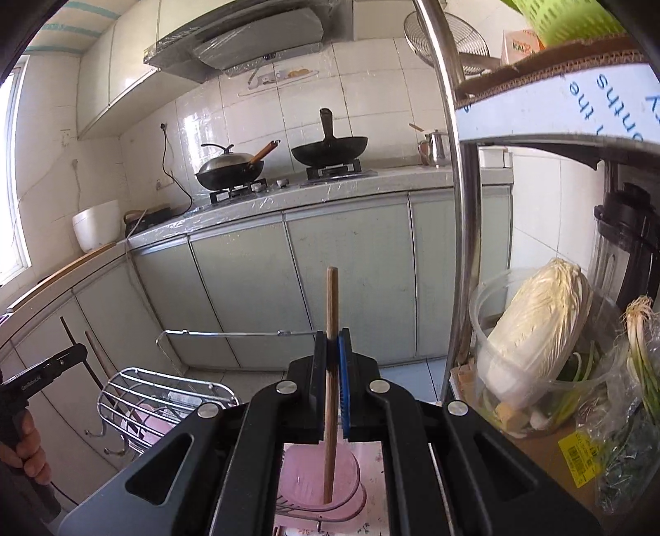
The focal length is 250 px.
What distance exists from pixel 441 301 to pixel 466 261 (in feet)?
1.980

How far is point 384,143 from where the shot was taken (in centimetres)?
114.7

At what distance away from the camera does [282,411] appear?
0.234ft

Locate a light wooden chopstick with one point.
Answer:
[331, 301]

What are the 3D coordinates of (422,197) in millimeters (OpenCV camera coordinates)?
(279, -229, 718)

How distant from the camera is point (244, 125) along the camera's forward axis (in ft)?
3.792

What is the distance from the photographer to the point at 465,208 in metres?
0.282

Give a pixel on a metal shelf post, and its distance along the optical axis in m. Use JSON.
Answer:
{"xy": [464, 206], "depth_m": 0.282}

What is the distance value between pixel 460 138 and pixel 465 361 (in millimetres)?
345

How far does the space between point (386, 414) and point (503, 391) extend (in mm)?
244

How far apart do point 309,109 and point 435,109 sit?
0.650m

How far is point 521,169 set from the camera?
1.910 ft

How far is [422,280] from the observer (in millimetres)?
832

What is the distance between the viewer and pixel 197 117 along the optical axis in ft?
3.706

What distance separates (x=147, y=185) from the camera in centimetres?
130.1

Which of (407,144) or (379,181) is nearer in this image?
(379,181)

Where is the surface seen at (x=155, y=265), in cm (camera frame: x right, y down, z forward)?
(-75.4, -3.2, 90.1)

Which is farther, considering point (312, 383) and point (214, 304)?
point (214, 304)

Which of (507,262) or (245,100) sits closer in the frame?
(507,262)
